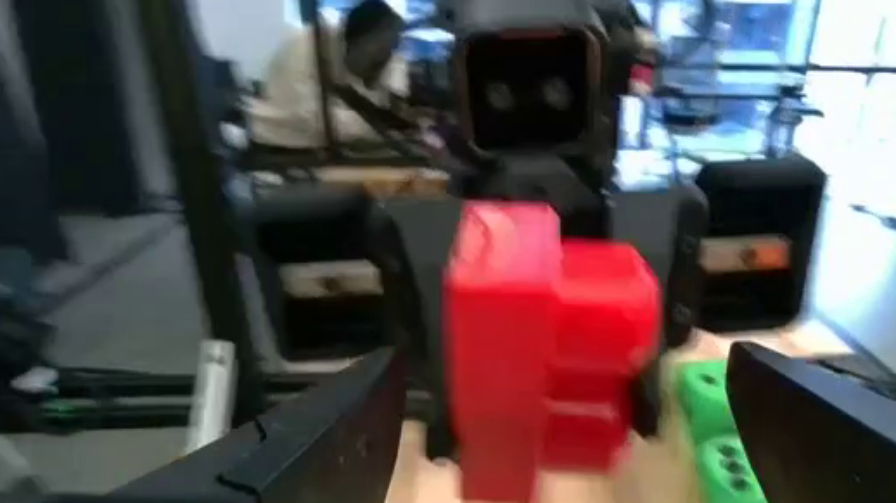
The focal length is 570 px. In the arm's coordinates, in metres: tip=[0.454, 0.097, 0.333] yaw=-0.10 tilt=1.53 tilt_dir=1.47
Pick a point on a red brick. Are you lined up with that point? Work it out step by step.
Red brick: pixel (547, 353)
Spot straight below the gripper: (581, 377)
Offset right in the picture ≈ -0.006 m
Offset up in the picture ≈ -0.003 m
Picture right, in the arm's axes = (cos(yaw), sin(yaw)) = (cos(-0.10), sin(-0.10)) = (0.995, -0.100)
Picture up, in the arm's axes = (-sin(yaw), cos(yaw)) = (0.100, 0.995)
Move = offset right * picture right + offset up * picture up = -0.006 * (0.995, -0.100) + (-0.003) * (0.100, 0.995) = (-0.006, -0.002) m
Target = tip + move = (0.454, 0.097) + (-0.006, -0.002) = (0.448, 0.095) m
Distance to move = sqrt((-0.006)^2 + (-0.002)^2) = 0.006 m
Lined up (within 0.02 m)? 0.006 < 0.02, so yes
